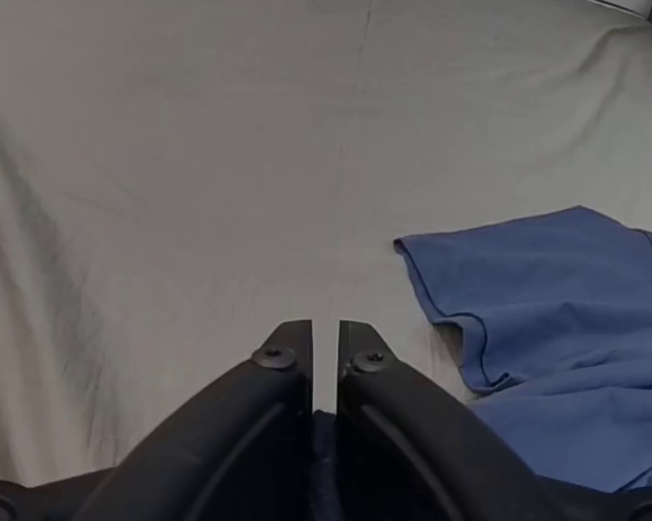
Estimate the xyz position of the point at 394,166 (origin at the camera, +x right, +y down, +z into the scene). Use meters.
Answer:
(0.059, -0.079, 0.399)

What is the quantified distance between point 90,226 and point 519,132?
1.380ft

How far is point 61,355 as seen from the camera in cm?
23.8

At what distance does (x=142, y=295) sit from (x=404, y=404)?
22.7 cm

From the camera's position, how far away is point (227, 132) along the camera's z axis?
1.288 ft

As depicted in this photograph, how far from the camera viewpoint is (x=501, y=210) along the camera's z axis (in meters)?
0.379

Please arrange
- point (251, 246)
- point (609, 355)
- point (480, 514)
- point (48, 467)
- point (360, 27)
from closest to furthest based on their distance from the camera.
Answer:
point (480, 514) → point (48, 467) → point (609, 355) → point (251, 246) → point (360, 27)

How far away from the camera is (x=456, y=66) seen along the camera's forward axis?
1.825 ft

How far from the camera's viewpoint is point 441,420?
7.9cm

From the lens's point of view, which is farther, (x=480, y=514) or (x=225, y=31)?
(x=225, y=31)

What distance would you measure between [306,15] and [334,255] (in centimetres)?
43.3

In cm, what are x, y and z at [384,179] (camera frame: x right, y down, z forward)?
(4.8, -6.6, 38.4)

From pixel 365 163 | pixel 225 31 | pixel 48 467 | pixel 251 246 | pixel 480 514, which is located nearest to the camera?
pixel 480 514

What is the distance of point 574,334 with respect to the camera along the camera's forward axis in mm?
281

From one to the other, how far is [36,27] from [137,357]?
1.524 feet

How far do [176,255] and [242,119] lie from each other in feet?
0.544

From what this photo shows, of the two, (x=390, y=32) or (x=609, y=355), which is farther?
(x=390, y=32)

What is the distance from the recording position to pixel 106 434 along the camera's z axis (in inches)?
8.59

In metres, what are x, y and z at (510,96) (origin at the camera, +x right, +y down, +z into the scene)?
(0.227, -0.190, 0.523)

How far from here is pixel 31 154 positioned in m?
0.329

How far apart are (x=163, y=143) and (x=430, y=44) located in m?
0.411

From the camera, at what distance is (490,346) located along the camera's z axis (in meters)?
0.274

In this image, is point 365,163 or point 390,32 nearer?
point 365,163
